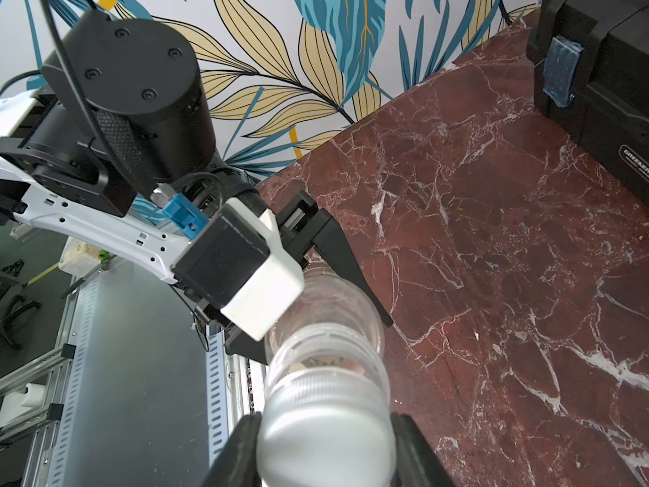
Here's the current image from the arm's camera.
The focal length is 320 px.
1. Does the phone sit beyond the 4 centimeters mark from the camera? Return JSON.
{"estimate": null}
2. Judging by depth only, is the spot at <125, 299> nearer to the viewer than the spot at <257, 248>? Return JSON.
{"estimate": false}
